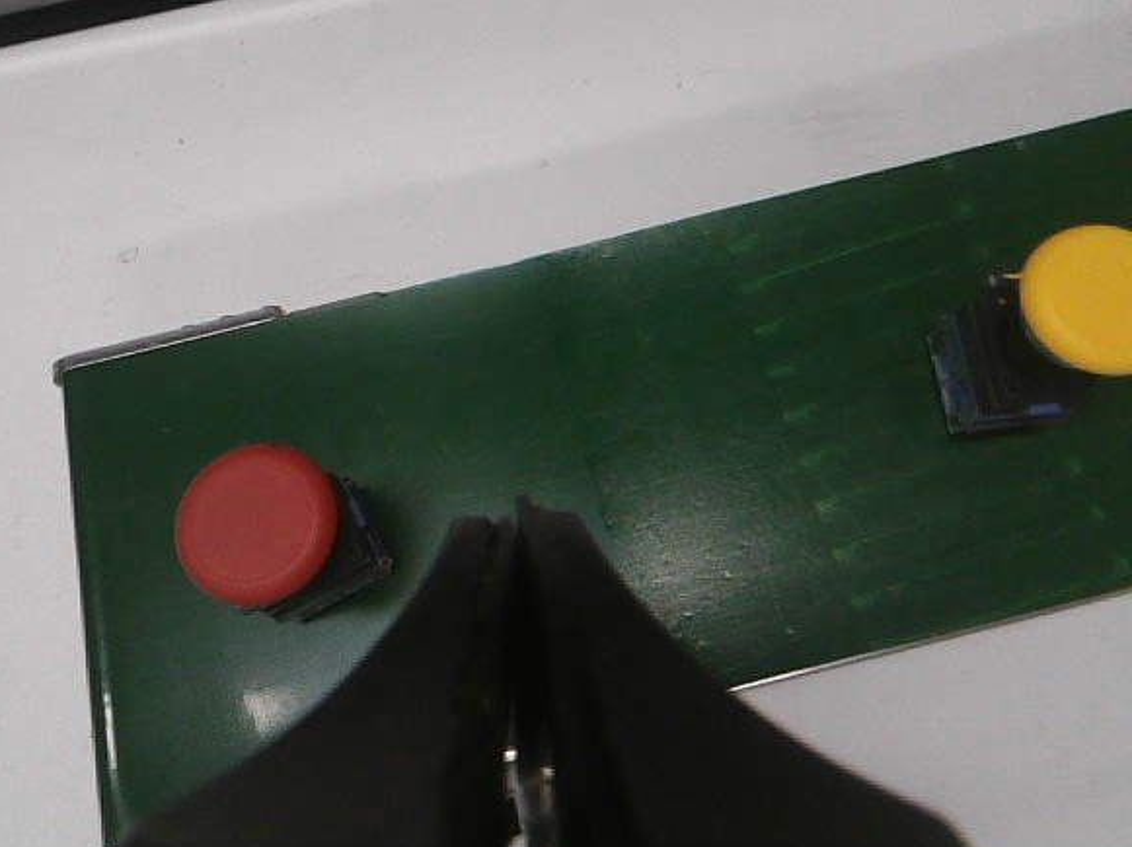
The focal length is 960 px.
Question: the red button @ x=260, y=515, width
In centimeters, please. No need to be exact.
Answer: 4cm

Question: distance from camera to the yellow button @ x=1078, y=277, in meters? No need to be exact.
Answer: 0.26m

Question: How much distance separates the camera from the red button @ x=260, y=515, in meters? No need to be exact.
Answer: 0.25m

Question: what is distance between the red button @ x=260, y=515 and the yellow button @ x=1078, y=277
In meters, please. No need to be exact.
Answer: 0.23m

